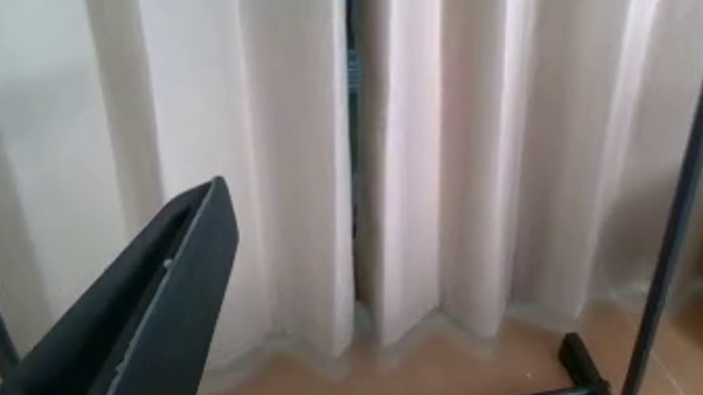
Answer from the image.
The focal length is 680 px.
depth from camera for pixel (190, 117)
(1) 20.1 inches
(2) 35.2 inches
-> (2)
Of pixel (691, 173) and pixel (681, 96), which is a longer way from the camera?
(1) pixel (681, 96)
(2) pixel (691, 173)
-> (1)
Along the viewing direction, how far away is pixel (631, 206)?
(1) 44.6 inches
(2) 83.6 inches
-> (1)
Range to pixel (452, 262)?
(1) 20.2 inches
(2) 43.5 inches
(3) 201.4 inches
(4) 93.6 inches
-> (2)
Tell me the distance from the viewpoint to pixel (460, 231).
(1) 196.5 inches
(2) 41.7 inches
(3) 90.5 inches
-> (2)
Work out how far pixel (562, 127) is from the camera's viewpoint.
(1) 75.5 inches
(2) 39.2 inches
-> (2)
